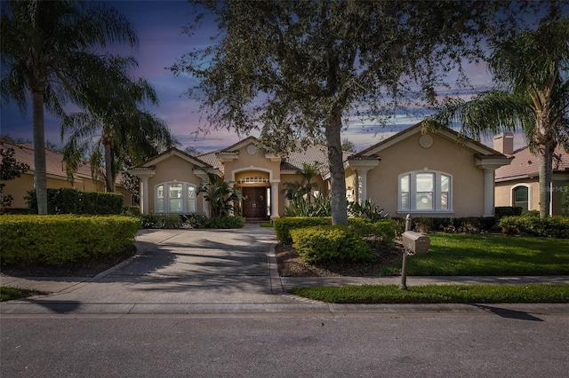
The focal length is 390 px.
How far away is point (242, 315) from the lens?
610 cm

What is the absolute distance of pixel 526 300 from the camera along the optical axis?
6.64 metres

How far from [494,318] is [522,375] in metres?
1.96

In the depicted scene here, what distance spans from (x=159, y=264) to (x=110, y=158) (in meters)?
15.2

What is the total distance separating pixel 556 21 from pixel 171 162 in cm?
1856

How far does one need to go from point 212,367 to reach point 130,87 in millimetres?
11034

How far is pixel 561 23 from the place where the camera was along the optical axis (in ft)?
33.8

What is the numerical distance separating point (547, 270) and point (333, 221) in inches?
203

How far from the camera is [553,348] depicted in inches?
187

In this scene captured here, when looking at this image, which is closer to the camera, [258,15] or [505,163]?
[258,15]

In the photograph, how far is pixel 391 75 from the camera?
31.8ft

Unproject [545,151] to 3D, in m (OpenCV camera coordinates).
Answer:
(10.27, -1.49, 15.27)

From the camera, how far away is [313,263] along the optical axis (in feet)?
30.0

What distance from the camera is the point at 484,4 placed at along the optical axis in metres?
9.73

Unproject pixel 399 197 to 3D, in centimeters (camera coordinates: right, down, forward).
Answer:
(521, 38, 1756)

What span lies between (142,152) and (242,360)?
19.7m

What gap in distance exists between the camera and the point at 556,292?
6883 millimetres

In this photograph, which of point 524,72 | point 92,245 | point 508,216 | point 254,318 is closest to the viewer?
point 254,318

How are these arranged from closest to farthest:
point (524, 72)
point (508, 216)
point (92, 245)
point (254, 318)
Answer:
point (254, 318)
point (92, 245)
point (524, 72)
point (508, 216)

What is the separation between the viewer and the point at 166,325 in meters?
5.60

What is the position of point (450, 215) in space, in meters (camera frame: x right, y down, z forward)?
(7.47, 1.18, 17.47)

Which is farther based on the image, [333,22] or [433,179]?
[433,179]

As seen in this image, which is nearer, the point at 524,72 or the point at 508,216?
the point at 524,72
